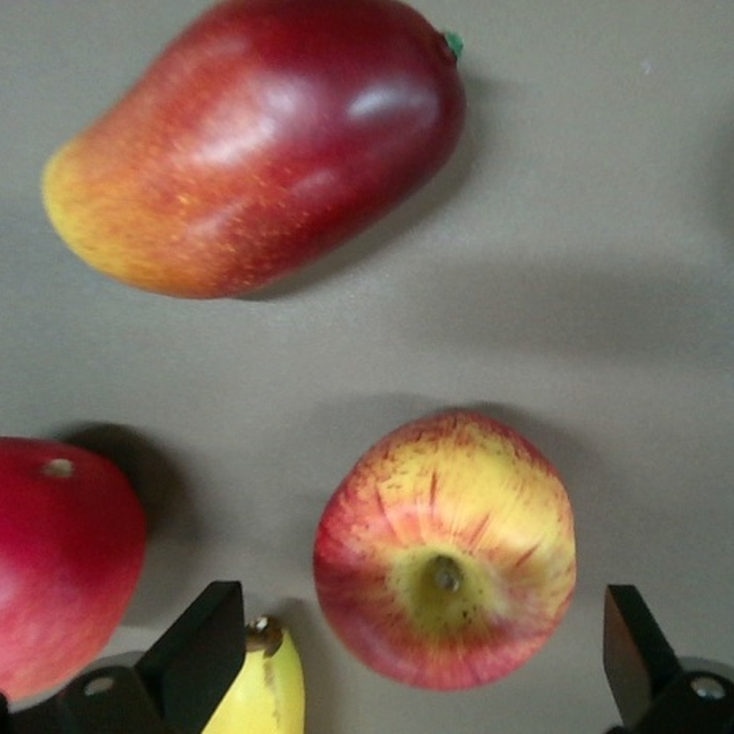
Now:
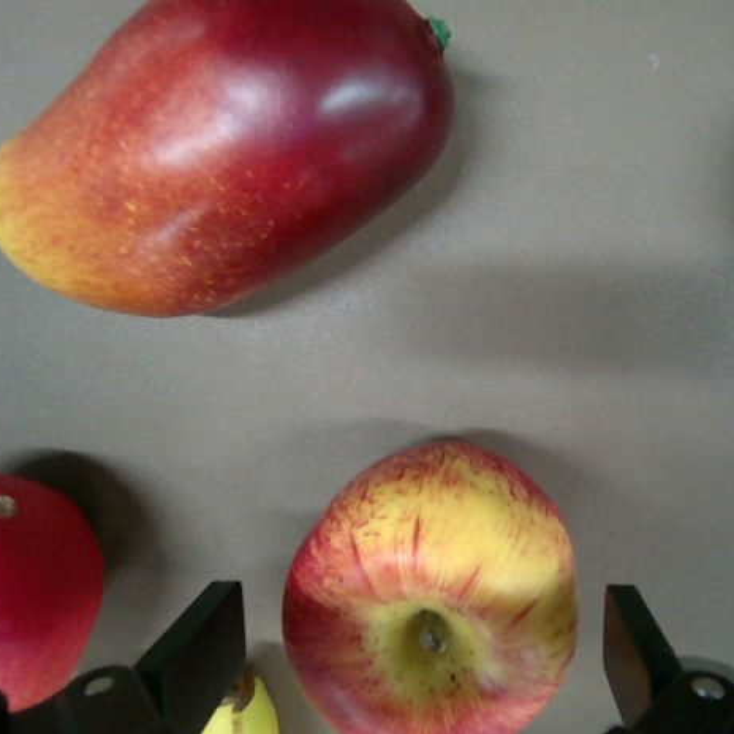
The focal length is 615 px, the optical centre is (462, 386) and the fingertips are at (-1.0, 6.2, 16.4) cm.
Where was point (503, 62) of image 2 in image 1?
[510, 69]
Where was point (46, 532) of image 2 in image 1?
[98, 492]
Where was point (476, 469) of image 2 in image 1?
[485, 433]
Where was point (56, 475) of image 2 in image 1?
[102, 444]
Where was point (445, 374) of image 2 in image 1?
[456, 352]
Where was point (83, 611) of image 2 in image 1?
[130, 563]
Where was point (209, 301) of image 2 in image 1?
[247, 284]
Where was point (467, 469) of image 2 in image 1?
[477, 432]
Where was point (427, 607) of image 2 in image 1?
[442, 553]
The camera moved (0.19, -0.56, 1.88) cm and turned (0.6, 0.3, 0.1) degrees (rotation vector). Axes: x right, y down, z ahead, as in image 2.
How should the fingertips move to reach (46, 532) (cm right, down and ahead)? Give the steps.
Same point in image 1: (98, 492)
Lens distortion: small
Corrected for the turn = (98, 492) rotated by (-0.6, -0.3, -0.1) degrees = (93, 500)
Disparity in x = 93 - 46 = 47 px
Pixels from centre = 93 - 462 = -369 px
Depth = (focal length · move right - pixels from centre · move ahead) / disparity = (615 · 0.19 - (-369) · 1.88) / 47 = (116.85 - (-693.72)) / 47 = 810.57 / 47 = 17.2 cm
Right of the camera = (x - centre x) · depth / focal length = (46 - 462) · 17.2 / 615 = -11.6 cm
Down from the camera = (y - centre y) · depth / focal length = (532 - 386) · 17.2 / 615 = 4.1 cm
Offset = (right, down, depth) - fingertips = (-11.6, 4.1, 17.2) - (-1.0, 6.2, 16.4) = (-10.6, -2.1, 0.8) cm
Is that point where the fingertips would close? no
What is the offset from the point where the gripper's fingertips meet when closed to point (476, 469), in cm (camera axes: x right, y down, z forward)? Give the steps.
Same point in image 1: (485, 433)
Lens distortion: small
Corrected for the turn = (485, 433) rotated by (-0.6, -0.3, -0.1) degrees = (482, 439)
Disparity in y = 439 - 469 = -30 px
Pixels from centre = 439 - 386 = 53 px
Depth = (focal length · move down - pixels from centre · move ahead) / disparity = (615 · (-0.56) - 53 · 1.88) / (-30) = (-344.4 - 99.64) / (-30) = -444.04 / (-30) = 14.8 cm
Right of the camera = (x - centre x) · depth / focal length = (476 - 462) · 14.8 / 615 = 0.3 cm
Down from the camera = (y - centre y) · depth / focal length = (469 - 386) · 14.8 / 615 = 2.0 cm
Offset = (right, down, depth) - fingertips = (0.3, 2.0, 14.8) - (-1.0, 6.2, 16.4) = (1.3, -4.2, -1.6) cm
Is that point where the fingertips would close? no
